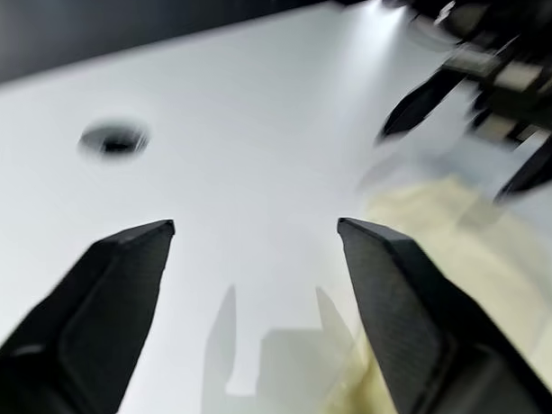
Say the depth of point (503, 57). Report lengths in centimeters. 18.6 cm or so.
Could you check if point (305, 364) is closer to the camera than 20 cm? yes
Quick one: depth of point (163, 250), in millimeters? Estimated at 93 mm.
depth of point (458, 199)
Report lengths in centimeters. 31.1 cm, roughly.
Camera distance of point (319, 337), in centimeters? Roughly 17.9 cm from the viewpoint.
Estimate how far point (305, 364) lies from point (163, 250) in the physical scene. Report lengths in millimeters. Around 125 mm, point to point.
